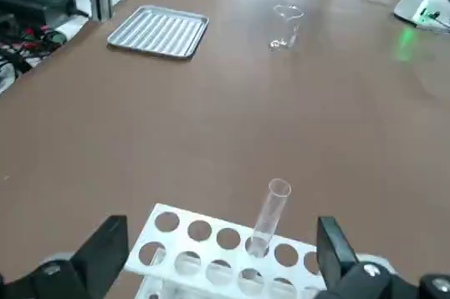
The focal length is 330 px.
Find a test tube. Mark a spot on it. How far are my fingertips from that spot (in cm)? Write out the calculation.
Where the fingertips would meet: at (224, 220), depth ≈ 15.6 cm
Test tube: at (279, 190), depth ≈ 27.3 cm
Forward = object depth − fingertip depth = 27.3 − 15.6 = 11.7 cm
Right of the fingertips ≈ 4.0 cm
Down from the fingertips ≈ 1.2 cm
Total distance = √(forward² + right² + down²) = √(11.7² + 4.0² + 1.2²) = 12.4 cm
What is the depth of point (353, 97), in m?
0.73
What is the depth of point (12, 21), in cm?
68.8
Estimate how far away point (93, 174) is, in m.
0.46
